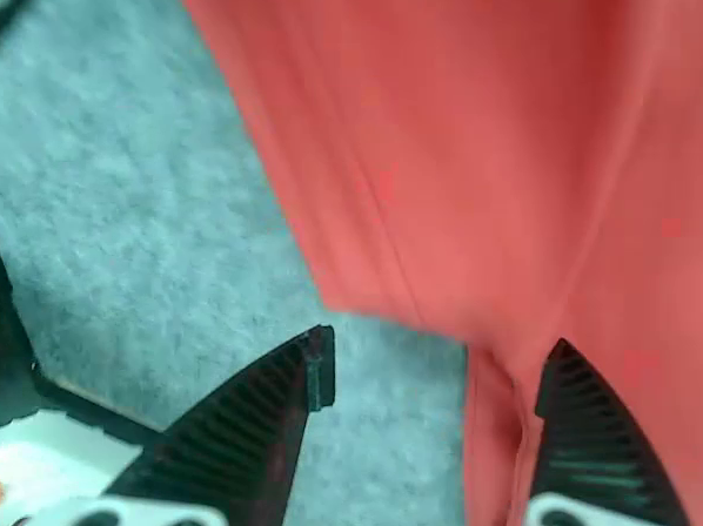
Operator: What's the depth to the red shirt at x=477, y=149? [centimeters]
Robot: 12.9 centimeters
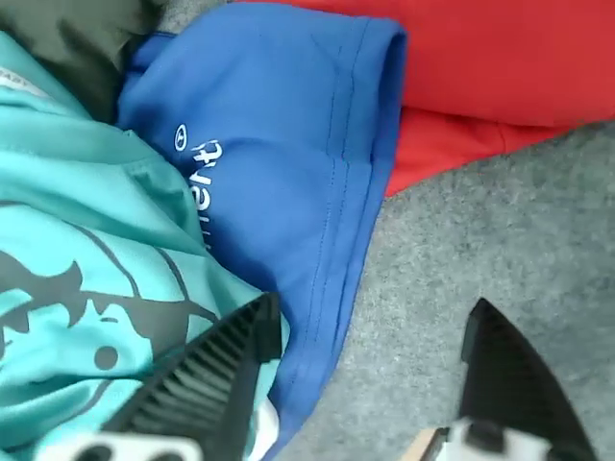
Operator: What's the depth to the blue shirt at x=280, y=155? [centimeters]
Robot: 20.8 centimeters
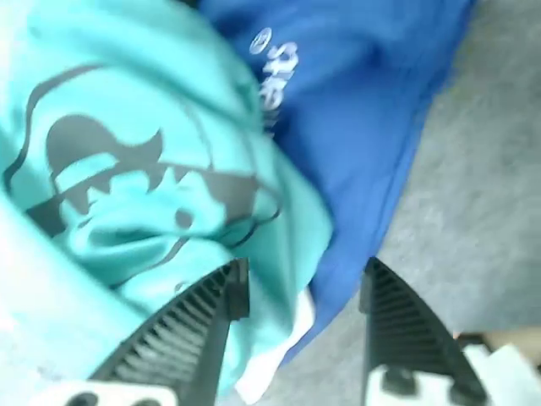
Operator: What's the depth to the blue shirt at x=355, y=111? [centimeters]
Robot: 21.2 centimeters
